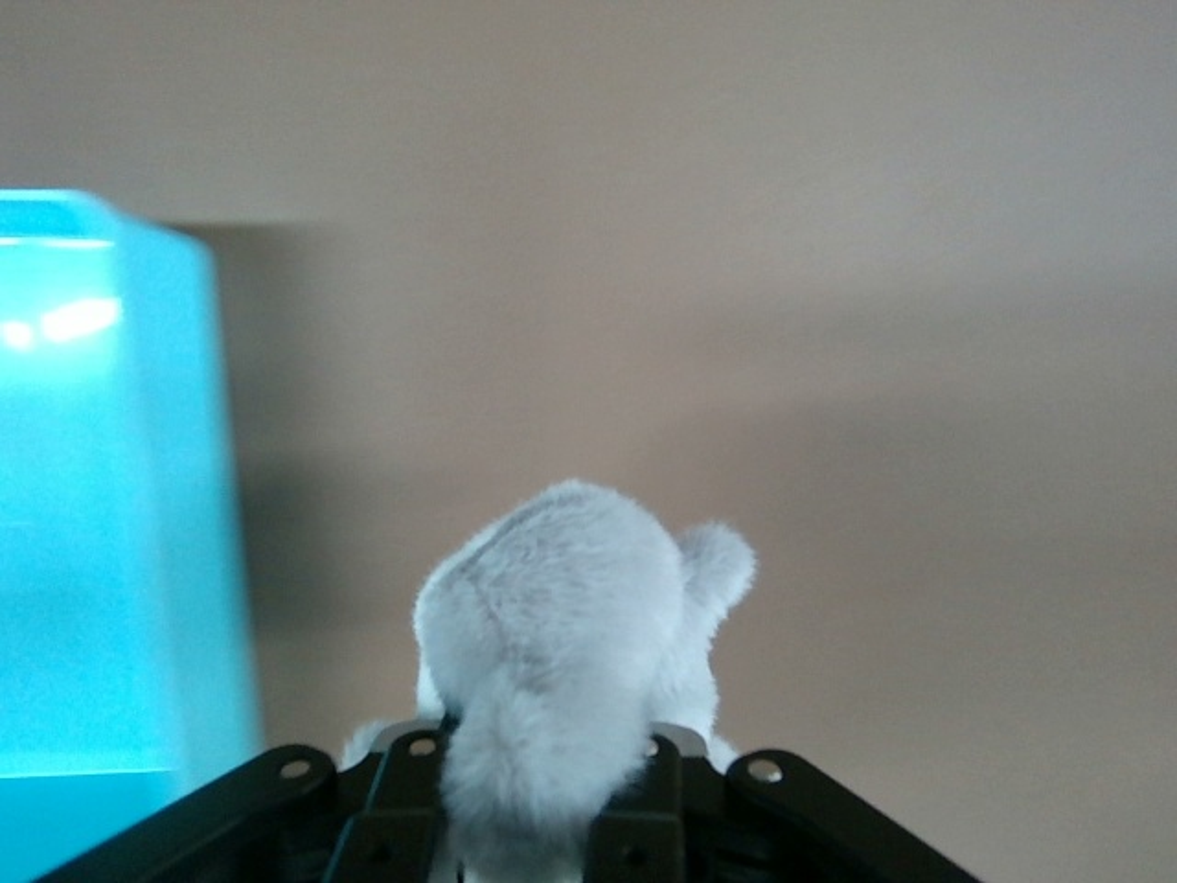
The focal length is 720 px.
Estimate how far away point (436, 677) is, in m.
0.13
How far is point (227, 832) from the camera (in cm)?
9.8
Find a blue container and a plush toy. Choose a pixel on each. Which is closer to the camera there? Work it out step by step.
Blue container: at (129, 699), depth ~ 40.0 cm
Plush toy: at (565, 626), depth ~ 13.2 cm
Comparison: 13.2 < 40.0
Closer to the camera: plush toy
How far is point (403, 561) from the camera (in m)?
0.40
